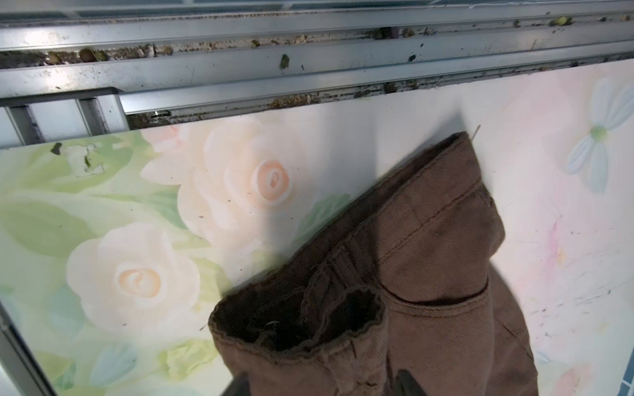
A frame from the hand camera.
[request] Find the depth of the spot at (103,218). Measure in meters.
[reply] 0.152 m
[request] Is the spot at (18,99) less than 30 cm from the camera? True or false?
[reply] true
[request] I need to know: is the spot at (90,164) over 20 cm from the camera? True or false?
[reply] false
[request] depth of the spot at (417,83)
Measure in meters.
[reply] 0.228 m
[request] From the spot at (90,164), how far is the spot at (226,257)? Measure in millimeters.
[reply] 85 mm
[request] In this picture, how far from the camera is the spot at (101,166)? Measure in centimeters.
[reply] 14.7 cm
